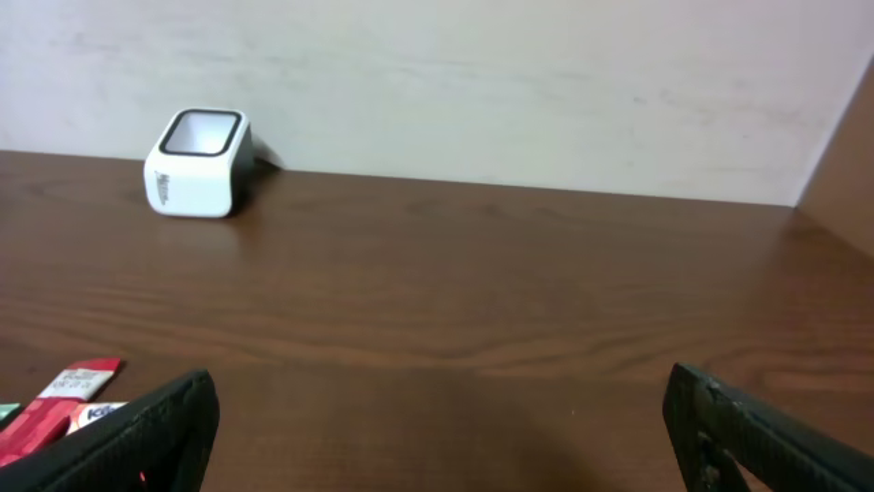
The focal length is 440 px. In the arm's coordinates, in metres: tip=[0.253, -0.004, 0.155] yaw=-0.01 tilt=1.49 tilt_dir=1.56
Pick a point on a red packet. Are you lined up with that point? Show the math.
Red packet: at (37, 425)
Going straight down, the gripper lands: below the picture
Gap right in the picture ≈ -0.217 m
Gap up in the picture ≈ 0.098 m
Picture right, in the arm's axes = (cos(yaw), sin(yaw)) = (cos(-0.01), sin(-0.01)) = (1.000, -0.010)
Picture up, in the arm's axes = (-sin(yaw), cos(yaw)) = (0.010, 1.000)
Move = gap right × picture right + gap up × picture up = -0.217 × (1.000, -0.010) + 0.098 × (0.010, 1.000) = (-0.216, 0.100) m
Goal = tip + move = (0.253, -0.004) + (-0.216, 0.100) = (0.037, 0.096) m
Length of the move = √((-0.216)² + 0.100²) = 0.238 m
Lined up (within 0.02 m)? 0.238 ≥ 0.02, so no
